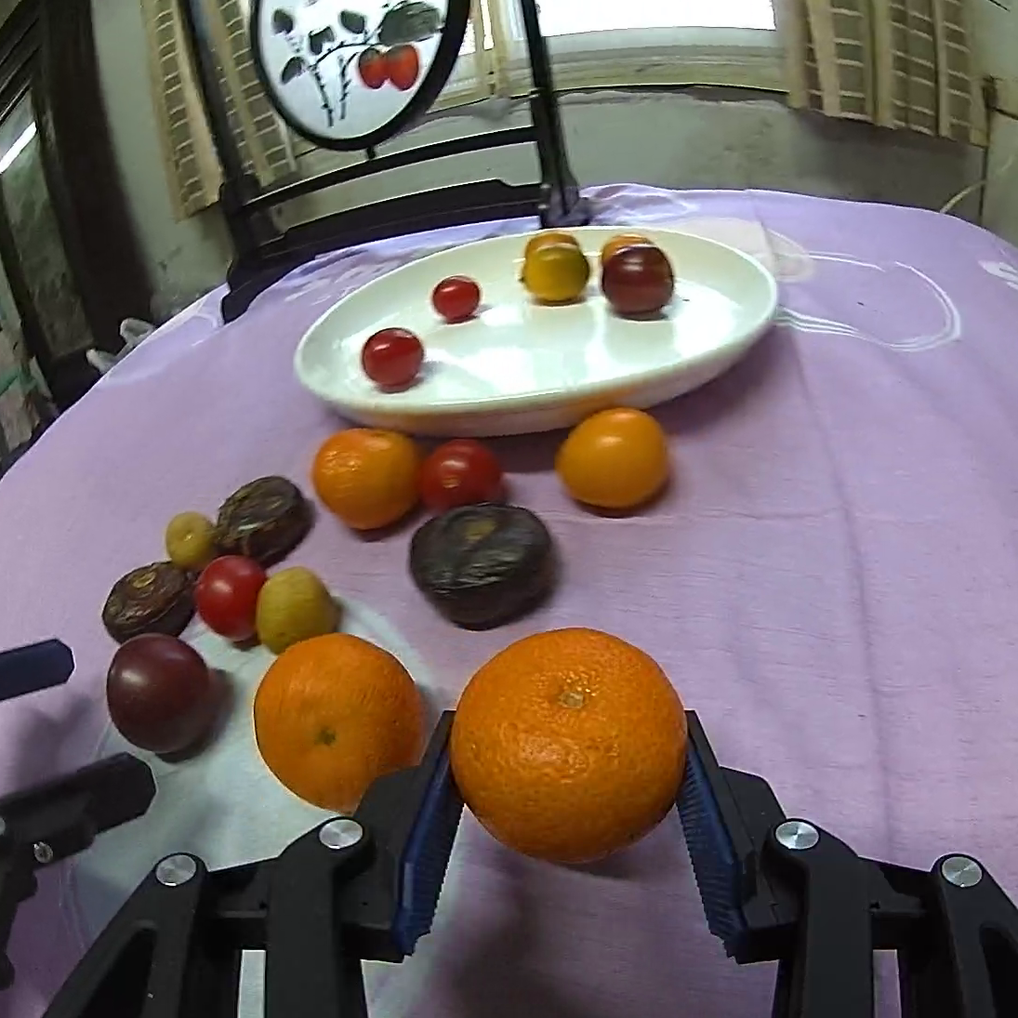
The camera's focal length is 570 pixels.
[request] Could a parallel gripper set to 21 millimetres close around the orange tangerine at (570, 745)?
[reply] No.
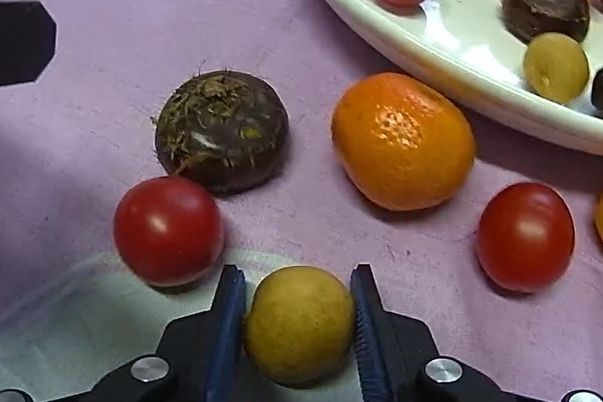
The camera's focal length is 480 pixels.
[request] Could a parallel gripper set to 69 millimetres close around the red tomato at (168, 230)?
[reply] Yes.
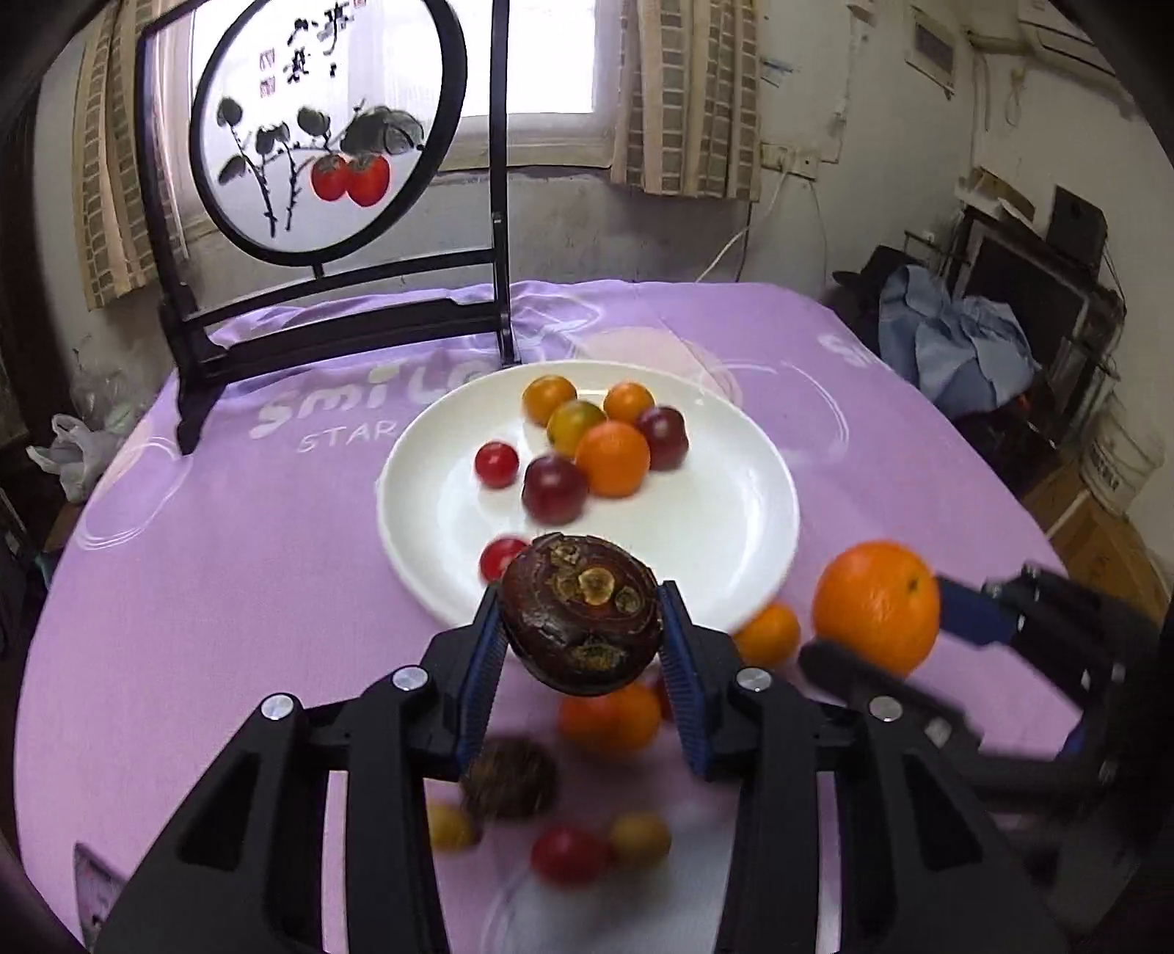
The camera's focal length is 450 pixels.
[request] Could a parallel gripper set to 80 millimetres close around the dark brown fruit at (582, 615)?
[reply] Yes.
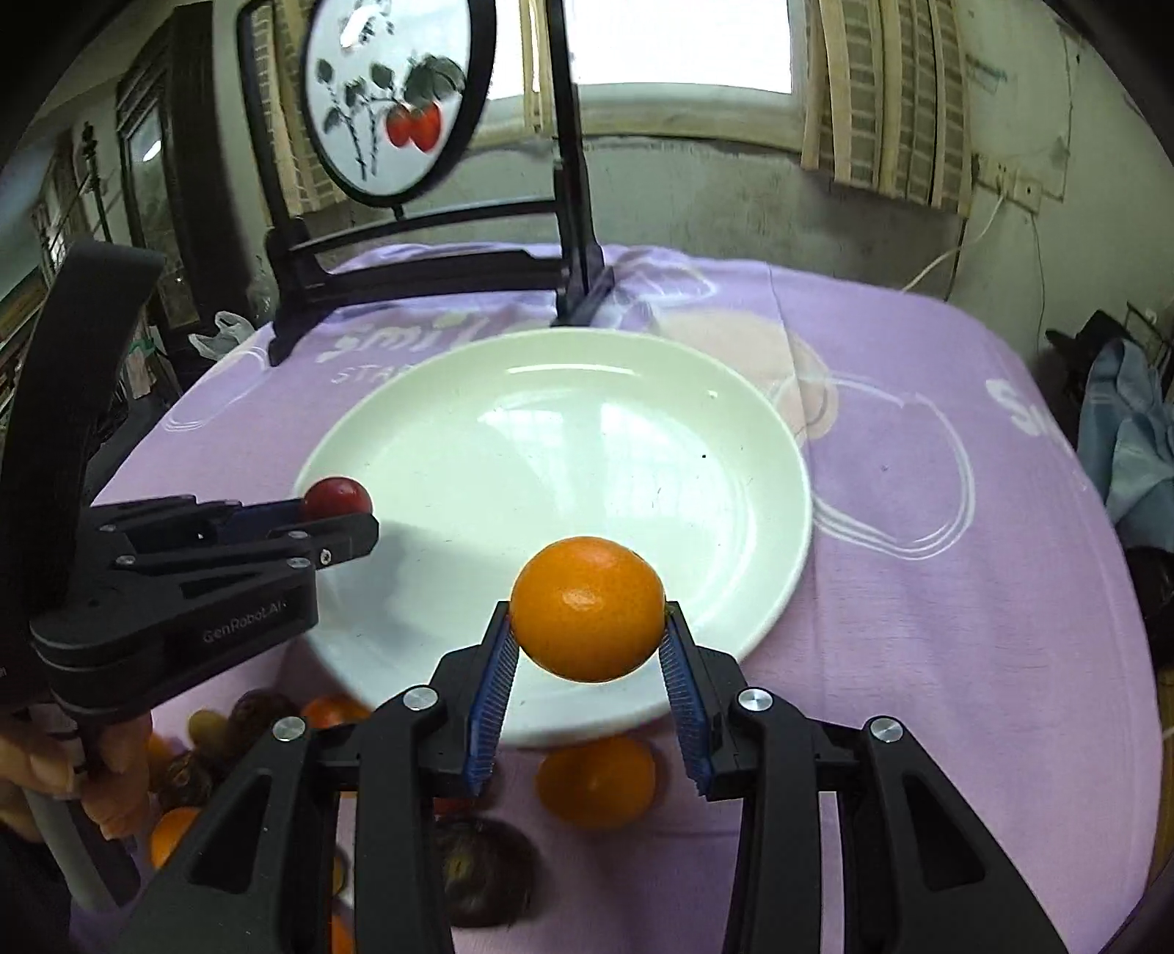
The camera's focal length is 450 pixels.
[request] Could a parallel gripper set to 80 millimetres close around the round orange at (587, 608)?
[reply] Yes.
